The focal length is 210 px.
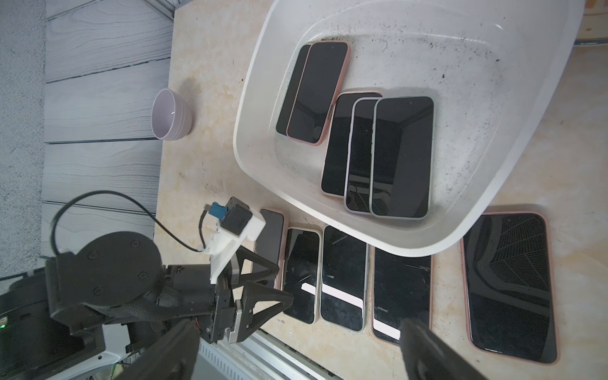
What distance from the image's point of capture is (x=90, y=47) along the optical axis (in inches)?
22.38

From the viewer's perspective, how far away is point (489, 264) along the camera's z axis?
24.4cm

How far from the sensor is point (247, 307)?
250 mm

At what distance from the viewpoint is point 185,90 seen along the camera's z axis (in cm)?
58.1

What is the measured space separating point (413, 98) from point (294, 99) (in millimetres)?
192

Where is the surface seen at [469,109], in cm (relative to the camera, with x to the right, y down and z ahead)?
(20.5, -10.1, 25.7)

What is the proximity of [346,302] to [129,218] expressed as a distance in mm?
688

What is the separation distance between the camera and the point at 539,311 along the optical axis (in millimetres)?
222

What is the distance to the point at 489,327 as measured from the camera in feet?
0.795

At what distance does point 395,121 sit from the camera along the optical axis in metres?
0.294

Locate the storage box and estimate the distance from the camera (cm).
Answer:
[410, 245], 23.4 cm

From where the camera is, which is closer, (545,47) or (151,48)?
(545,47)

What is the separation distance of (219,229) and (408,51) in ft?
1.081

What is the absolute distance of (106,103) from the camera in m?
0.598

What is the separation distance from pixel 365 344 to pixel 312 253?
0.484ft

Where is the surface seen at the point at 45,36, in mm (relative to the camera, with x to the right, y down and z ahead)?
(-616, -368, 518)

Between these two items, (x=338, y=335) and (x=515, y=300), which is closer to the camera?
(x=515, y=300)

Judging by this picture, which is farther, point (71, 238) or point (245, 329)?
point (71, 238)
